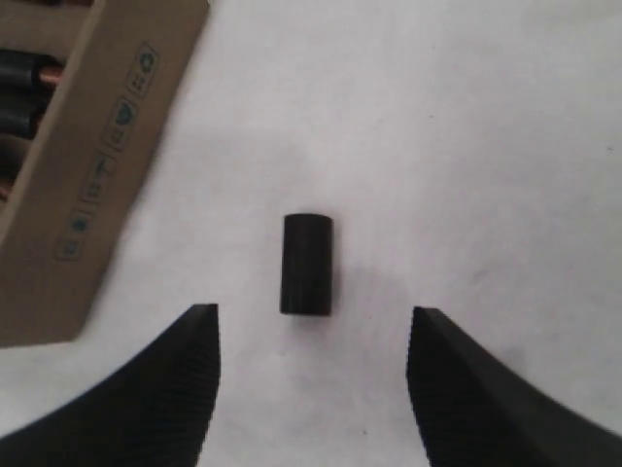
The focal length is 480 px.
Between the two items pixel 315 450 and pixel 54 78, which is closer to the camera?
pixel 315 450

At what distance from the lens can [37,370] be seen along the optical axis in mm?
176

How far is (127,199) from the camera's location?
0.18m

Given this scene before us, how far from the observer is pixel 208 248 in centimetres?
17.1

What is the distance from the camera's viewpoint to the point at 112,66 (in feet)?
0.50

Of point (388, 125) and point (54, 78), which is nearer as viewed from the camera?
point (388, 125)

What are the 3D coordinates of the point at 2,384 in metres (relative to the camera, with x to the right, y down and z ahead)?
(-0.113, 0.063, 0.177)

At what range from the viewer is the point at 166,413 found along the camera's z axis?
81mm

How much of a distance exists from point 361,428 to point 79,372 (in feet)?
0.33

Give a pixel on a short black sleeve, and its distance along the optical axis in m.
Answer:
(308, 266), 0.151 m

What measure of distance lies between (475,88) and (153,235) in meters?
0.12

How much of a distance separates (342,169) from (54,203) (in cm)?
9.1

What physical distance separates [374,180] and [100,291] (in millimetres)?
107

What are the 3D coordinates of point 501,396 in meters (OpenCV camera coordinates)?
(0.031, 0.030, 0.078)

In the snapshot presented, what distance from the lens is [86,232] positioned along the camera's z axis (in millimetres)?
161

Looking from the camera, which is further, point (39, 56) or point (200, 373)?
point (39, 56)

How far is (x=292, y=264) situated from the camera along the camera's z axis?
6.02 inches

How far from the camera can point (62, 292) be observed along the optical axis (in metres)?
0.16
